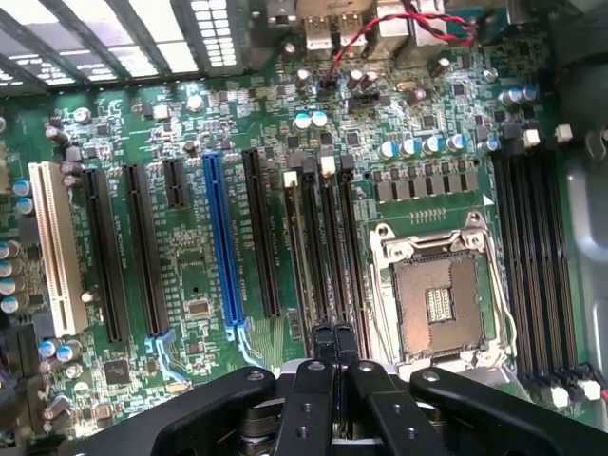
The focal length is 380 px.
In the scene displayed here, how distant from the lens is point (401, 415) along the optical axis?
82 mm

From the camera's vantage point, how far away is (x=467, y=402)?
91 millimetres

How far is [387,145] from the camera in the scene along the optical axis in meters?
0.204

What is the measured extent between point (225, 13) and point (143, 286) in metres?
0.132

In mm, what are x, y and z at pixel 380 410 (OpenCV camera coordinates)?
(17, 40, 84)

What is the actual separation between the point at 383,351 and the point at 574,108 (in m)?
0.178

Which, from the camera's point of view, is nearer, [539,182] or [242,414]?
[242,414]

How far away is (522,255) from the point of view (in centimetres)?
22.0

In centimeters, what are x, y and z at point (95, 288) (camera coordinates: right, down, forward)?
(-10.8, 2.9, 19.3)

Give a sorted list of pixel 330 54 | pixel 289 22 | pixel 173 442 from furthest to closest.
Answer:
pixel 330 54 > pixel 289 22 > pixel 173 442

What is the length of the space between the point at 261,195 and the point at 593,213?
0.634 ft

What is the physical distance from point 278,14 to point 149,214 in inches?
4.67

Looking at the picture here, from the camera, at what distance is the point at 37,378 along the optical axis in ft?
0.610

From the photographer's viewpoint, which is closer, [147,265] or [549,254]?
[147,265]

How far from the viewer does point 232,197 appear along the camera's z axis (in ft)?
0.670

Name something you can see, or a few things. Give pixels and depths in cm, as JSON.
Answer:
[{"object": "open silver processor socket", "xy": [435, 295], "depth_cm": 21.6}]

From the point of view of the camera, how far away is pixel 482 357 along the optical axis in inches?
8.56

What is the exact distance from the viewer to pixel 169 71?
190 millimetres
